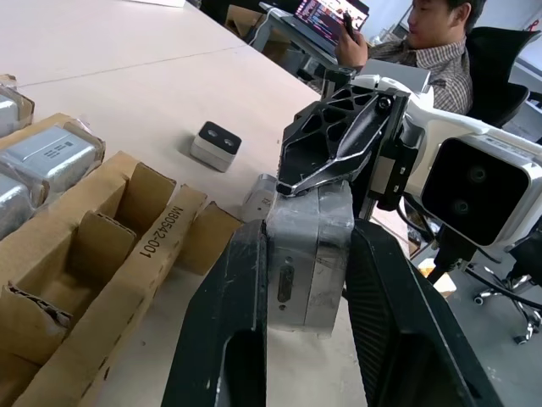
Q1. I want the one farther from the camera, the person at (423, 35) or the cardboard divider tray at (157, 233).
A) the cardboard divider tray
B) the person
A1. B) the person

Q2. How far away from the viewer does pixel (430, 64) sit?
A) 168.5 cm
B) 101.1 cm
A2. B) 101.1 cm

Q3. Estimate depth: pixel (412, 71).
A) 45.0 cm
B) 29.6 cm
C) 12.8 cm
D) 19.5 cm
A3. D) 19.5 cm

